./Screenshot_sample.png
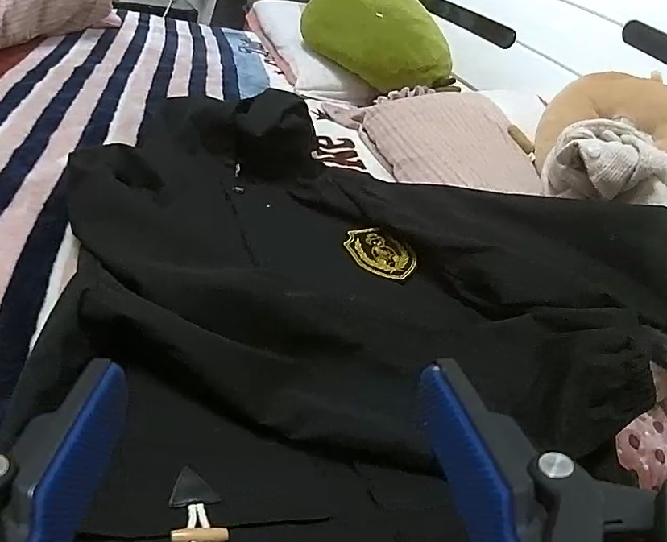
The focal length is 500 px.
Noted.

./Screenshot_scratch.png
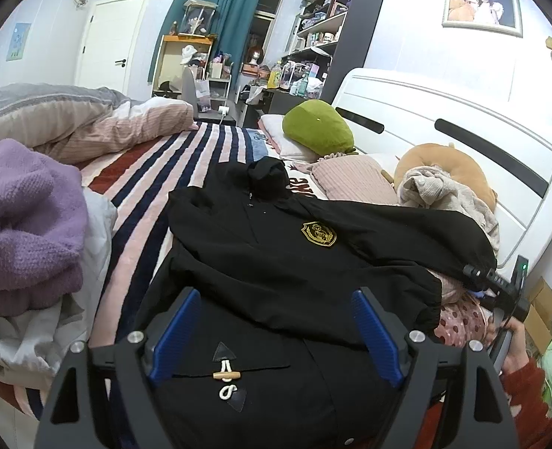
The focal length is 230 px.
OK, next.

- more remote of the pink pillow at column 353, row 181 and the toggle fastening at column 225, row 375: the pink pillow
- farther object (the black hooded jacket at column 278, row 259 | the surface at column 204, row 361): the black hooded jacket at column 278, row 259
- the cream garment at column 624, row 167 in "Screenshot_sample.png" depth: 20.1 inches
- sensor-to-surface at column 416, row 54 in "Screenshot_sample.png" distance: 35.8 inches
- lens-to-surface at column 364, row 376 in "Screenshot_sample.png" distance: 14.4 inches
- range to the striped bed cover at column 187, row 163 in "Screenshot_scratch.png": 28.2 inches
